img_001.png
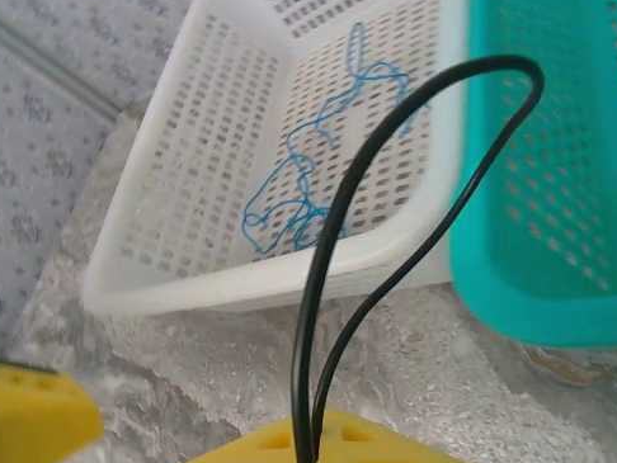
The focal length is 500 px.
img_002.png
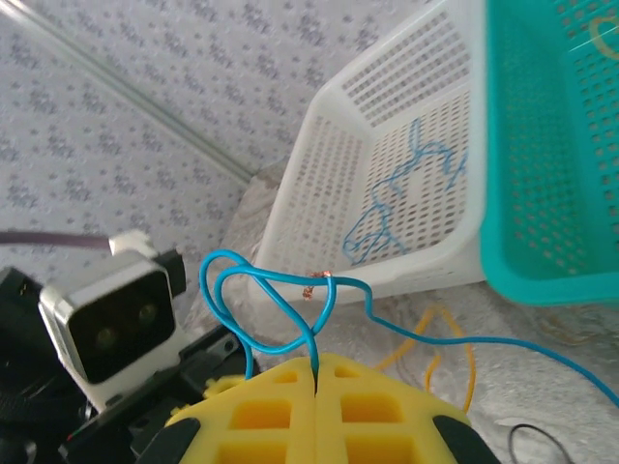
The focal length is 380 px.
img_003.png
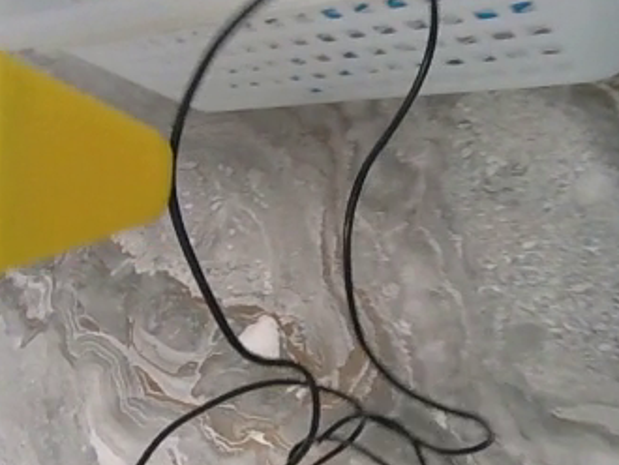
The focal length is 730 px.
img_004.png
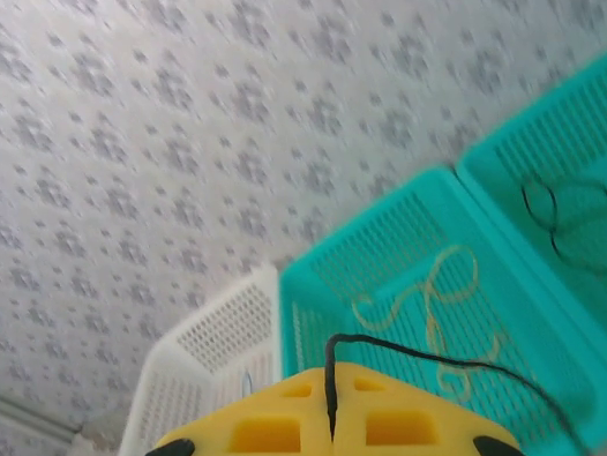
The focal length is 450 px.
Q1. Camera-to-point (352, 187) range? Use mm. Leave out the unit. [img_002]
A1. 524

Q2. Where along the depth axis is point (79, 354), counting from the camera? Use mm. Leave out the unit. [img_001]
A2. 505

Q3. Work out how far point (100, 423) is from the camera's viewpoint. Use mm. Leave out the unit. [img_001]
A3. 198

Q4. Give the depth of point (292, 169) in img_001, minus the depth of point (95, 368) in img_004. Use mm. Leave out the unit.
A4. -428

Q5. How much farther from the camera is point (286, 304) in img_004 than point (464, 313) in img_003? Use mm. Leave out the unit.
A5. 318

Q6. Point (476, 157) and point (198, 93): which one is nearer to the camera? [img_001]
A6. point (476, 157)

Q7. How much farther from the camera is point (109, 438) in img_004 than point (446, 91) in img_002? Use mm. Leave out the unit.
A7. 347

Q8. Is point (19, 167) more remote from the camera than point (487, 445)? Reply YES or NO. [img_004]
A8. YES.

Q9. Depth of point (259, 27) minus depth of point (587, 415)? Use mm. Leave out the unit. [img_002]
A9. 337

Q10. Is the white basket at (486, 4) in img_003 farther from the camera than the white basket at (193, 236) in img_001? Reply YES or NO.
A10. NO.

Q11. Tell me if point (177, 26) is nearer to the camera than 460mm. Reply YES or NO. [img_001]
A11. NO.

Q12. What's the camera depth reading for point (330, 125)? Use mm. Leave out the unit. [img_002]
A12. 546

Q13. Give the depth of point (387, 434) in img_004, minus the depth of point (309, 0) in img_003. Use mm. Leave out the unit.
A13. -108

